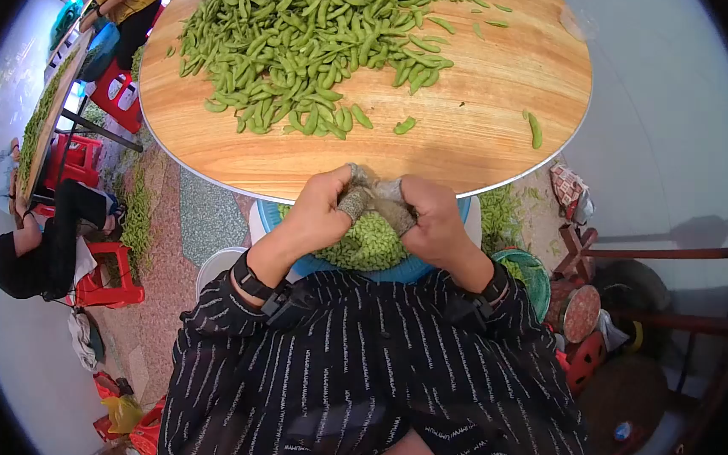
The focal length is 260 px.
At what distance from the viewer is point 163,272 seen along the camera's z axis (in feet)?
3.570

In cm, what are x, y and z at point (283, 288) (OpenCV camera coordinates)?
(-8.5, 6.5, 26.1)

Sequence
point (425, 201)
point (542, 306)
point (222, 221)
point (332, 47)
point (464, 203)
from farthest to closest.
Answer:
point (222, 221)
point (542, 306)
point (464, 203)
point (332, 47)
point (425, 201)

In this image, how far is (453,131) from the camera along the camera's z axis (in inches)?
12.76

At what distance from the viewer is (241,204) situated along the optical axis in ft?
3.568

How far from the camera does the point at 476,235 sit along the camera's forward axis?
541mm

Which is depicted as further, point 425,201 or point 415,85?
point 415,85

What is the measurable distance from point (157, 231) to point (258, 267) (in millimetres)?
1341

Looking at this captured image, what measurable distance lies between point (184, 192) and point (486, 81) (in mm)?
1376

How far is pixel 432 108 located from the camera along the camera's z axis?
0.327 metres

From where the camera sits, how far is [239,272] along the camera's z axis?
0.820 ft

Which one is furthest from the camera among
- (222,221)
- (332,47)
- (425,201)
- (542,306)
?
(222,221)

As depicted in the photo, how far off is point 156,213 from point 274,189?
129.9cm

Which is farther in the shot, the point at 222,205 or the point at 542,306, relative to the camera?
the point at 222,205

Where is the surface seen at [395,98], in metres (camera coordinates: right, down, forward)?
(0.044, -0.178, 0.328)

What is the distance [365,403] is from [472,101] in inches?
15.27

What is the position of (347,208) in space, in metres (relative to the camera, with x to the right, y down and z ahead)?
(-0.015, -0.018, 0.240)

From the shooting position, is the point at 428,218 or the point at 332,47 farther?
the point at 332,47

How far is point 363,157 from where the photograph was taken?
0.324 meters

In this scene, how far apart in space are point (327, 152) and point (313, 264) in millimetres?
271

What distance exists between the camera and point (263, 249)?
0.801 feet

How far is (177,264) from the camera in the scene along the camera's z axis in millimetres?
1083

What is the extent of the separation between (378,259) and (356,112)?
32.2 cm
